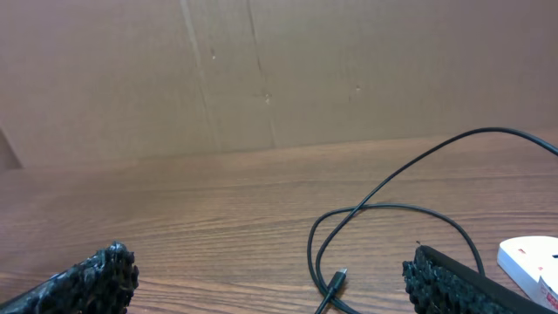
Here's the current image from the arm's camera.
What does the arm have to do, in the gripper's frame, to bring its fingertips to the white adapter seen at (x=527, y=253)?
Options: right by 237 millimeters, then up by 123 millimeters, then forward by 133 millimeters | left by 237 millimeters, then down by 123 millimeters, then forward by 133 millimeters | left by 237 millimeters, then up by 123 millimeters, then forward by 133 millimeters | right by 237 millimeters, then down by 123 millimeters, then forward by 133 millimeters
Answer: right by 237 millimeters, then down by 123 millimeters, then forward by 133 millimeters
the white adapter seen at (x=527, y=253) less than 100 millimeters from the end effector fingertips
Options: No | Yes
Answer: No
